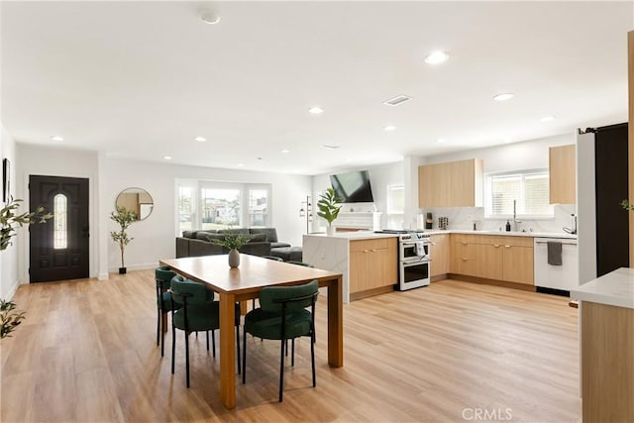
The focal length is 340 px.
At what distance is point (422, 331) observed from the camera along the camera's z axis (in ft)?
11.9

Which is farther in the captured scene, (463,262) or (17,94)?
(463,262)

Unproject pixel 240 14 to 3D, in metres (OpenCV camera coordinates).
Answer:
(-0.46, -1.18, 2.06)

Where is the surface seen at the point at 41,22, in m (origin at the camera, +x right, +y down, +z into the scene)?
(-1.71, -1.17, 2.13)

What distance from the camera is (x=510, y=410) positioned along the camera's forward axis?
2.18 metres

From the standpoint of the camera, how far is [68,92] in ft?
11.0

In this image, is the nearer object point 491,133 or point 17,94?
point 17,94

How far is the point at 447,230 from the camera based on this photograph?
22.3 feet

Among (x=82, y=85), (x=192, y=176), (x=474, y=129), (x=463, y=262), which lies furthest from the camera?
(x=192, y=176)

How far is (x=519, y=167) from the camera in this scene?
599cm

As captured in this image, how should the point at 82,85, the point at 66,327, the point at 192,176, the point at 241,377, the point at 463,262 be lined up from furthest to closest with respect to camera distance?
1. the point at 192,176
2. the point at 463,262
3. the point at 66,327
4. the point at 82,85
5. the point at 241,377

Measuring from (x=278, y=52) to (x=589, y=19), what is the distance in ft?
6.69

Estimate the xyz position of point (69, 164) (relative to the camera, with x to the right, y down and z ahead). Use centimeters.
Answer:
(-463, -87, 644)

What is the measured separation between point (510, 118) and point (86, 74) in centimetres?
472

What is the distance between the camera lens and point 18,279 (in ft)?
19.4

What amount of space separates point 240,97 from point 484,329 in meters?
3.55

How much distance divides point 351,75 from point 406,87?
0.64 meters

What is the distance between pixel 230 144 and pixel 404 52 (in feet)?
13.2

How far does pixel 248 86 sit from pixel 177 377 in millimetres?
2560

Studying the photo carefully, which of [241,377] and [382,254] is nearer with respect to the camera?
[241,377]

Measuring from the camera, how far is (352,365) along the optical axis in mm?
2844

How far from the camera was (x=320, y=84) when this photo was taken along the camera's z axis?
3201 mm

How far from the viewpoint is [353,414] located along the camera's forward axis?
2145mm
